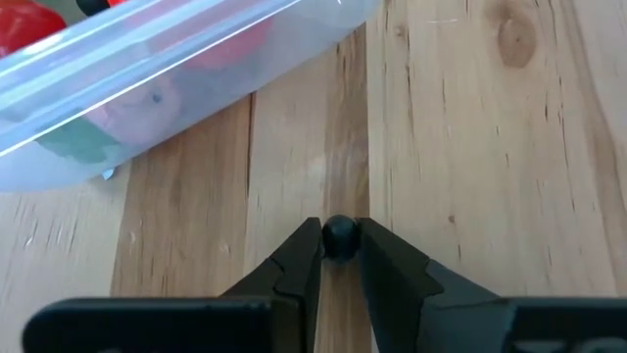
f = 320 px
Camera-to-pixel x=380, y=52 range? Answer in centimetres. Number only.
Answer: 13.1
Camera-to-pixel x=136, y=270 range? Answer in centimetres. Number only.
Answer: 10.8
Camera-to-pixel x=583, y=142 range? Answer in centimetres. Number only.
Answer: 12.6
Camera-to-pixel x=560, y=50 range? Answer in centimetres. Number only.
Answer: 13.5
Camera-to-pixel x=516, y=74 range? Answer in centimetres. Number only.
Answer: 13.1
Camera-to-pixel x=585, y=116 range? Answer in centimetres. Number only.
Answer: 12.8
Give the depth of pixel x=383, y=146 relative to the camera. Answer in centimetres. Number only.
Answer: 12.2
